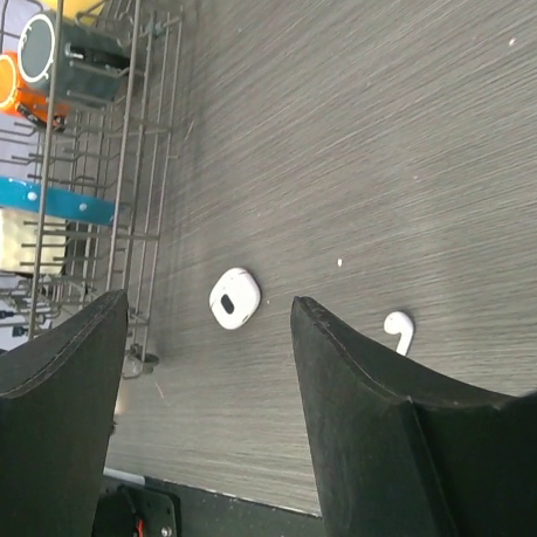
Do I correct left or right to get aligned with the white charging case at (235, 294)?
Right.
Along the direction of approach, how far does the white charging case lie ahead of the tips? (in mm)
148 mm.
